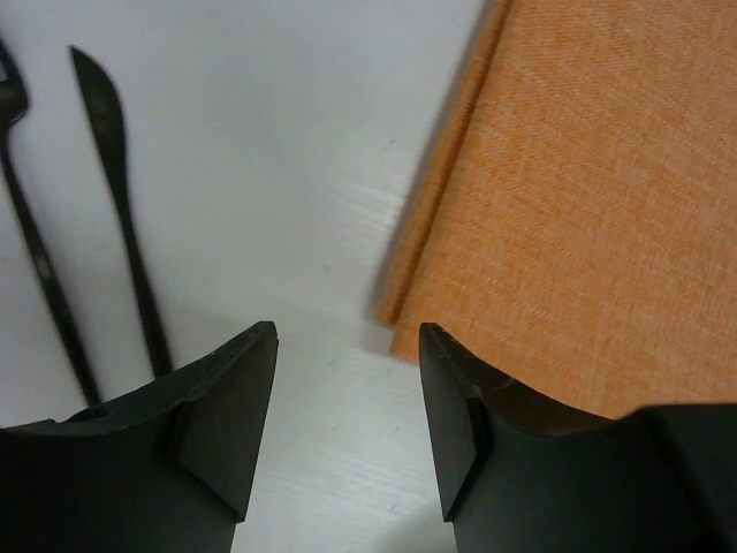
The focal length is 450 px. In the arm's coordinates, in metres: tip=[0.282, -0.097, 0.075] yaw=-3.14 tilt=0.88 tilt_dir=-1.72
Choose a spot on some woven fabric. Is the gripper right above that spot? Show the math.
Woven fabric: at (574, 250)
Going straight down, the gripper lands at: (334, 314)
Offset right in the picture ≈ 0.121 m
Offset up in the picture ≈ 0.030 m
Picture right, in the arm's axes = (cos(yaw), sin(yaw)) = (cos(-3.14), sin(-3.14)) = (-1.000, -0.002)
Picture up, in the arm's axes = (-sin(yaw), cos(yaw)) = (0.002, -1.000)
Move = offset right × picture right + offset up × picture up = 0.121 × (-1.000, -0.002) + 0.030 × (0.002, -1.000) = (-0.121, -0.030) m
New position = tip + move = (0.282, -0.097) + (-0.121, -0.030) = (0.161, -0.127) m
Length of the move = √((-0.121)² + (-0.030)²) = 0.125 m
Lined up (within 0.02 m)? 0.125 ≥ 0.02, so no
